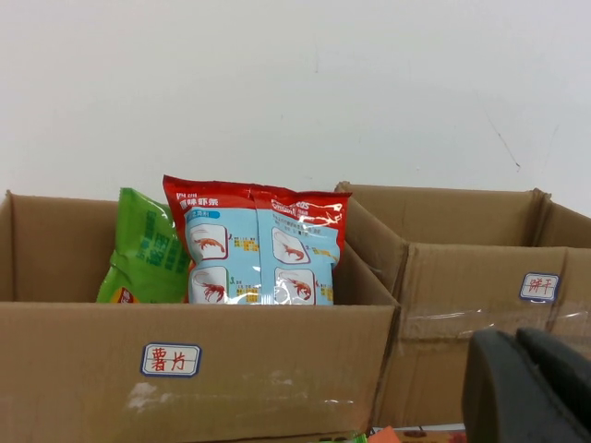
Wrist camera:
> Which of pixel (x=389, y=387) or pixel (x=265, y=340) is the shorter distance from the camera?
pixel (x=265, y=340)
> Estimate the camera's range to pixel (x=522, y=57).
62.7 cm
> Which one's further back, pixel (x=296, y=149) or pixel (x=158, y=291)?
pixel (x=296, y=149)
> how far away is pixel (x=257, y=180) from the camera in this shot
60.1 cm
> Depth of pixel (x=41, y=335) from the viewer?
34.9 cm
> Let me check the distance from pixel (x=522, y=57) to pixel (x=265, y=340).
45.1 cm
